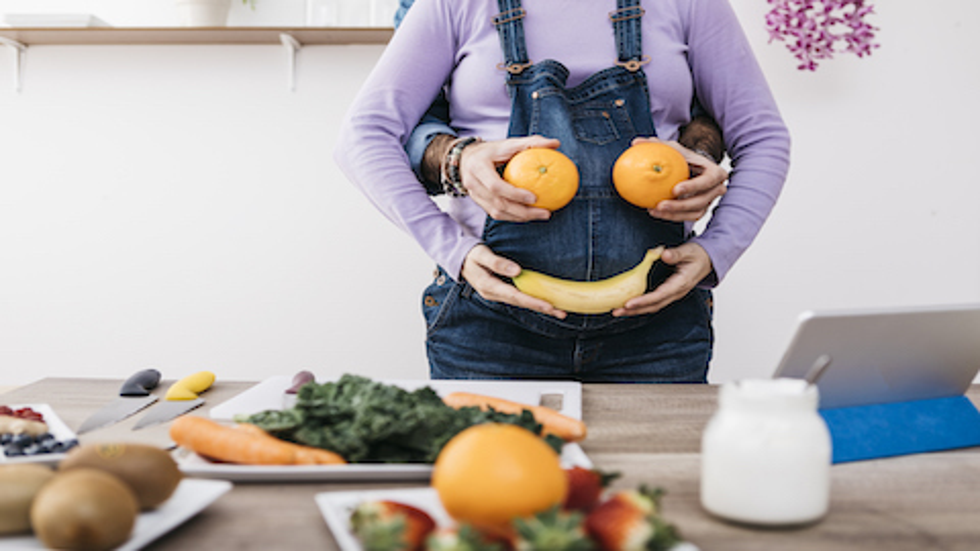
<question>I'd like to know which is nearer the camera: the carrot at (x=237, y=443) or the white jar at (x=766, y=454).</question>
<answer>Pretty sure it's the white jar.</answer>
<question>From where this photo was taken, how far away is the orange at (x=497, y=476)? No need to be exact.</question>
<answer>Depth: 33 inches.</answer>
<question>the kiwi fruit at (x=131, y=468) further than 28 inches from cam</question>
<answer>Yes</answer>
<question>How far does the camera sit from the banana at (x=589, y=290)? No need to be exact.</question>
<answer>I'd say 57 inches.</answer>
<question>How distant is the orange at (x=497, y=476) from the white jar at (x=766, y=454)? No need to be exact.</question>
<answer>Roughly 8 inches in a straight line.</answer>
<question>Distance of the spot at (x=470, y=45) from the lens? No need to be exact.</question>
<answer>The depth is 63 inches.</answer>
